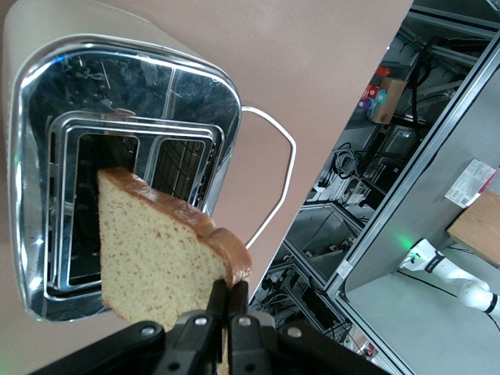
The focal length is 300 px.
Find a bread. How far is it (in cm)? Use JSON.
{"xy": [166, 251], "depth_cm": 17.9}
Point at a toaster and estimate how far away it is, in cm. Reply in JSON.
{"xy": [105, 91], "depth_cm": 18.0}
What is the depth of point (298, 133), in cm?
58.0
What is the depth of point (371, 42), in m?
0.549
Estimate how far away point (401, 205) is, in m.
1.237
